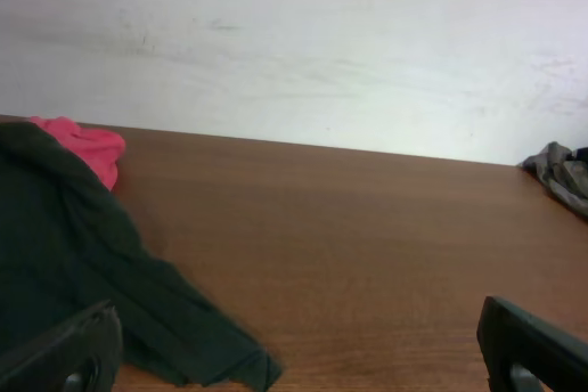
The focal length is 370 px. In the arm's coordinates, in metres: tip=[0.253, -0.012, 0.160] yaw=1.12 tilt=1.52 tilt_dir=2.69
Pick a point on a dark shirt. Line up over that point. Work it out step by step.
Dark shirt: at (16, 244)
Where the gripper would land: below the image
Gap right in the image ≈ -0.215 m
Gap up in the image ≈ 0.170 m
Image right, in the arm's axes = (cos(yaw), sin(yaw)) = (cos(1.12), sin(1.12)) = (0.436, 0.900)
Image up, in the arm's axes = (-sin(yaw), cos(yaw)) = (-0.900, 0.436)
Move = gap right · image right + gap up · image up = -0.215 · (0.436, 0.900) + 0.170 · (-0.900, 0.436) = (-0.247, -0.119) m
New position = tip + move = (0.253, -0.012) + (-0.247, -0.119) = (0.006, -0.131) m
Distance to move = √((-0.247)² + (-0.119)²) = 0.274 m
Already lined up (within 0.02 m)? 0.274 ≥ 0.02, so no
